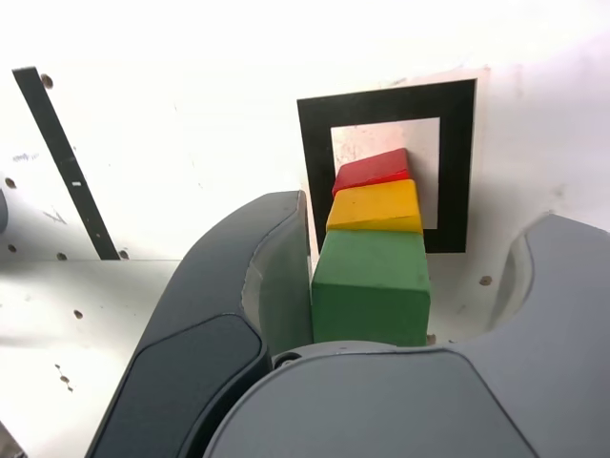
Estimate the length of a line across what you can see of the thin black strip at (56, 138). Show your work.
Actual size ≈ 15.0 cm
Edges: (24, 68), (113, 259)
Size in pixels = sqrt((113 - 24)^2 + (259 - 68)^2) = 211 px
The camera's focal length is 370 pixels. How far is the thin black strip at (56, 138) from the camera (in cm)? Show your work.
Distance from the camera = focal length * actual size / size in pixels = 370 * 15.0 / 211 = 26.3 cm
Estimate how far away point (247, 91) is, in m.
0.22
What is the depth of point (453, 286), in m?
0.26
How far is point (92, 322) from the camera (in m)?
0.36
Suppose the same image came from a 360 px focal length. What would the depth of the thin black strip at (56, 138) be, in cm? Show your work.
Distance from the camera = focal length * actual size / size in pixels = 360 * 15.0 / 211 = 25.6 cm
